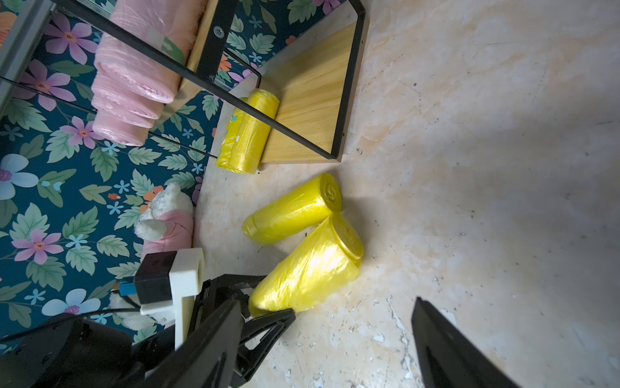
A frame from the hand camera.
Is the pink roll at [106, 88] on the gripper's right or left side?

With respect to the fingers, the pink roll at [106, 88] is located on the left.

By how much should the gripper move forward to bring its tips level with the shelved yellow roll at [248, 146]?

The approach-axis offset between the TCP and the shelved yellow roll at [248, 146] is 0.298 metres.

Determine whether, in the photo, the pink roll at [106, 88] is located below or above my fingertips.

The pink roll at [106, 88] appears above the fingertips in the photo.

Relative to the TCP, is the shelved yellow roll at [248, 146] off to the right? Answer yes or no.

No.

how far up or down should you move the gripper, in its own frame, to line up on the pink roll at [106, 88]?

For the arm to point straight at the pink roll at [106, 88], its up/down shift in the gripper's frame is 0.077 metres up.

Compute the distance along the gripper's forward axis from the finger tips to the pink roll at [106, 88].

The fingertips would come level with the pink roll at [106, 88] after a forward move of 0.142 metres.

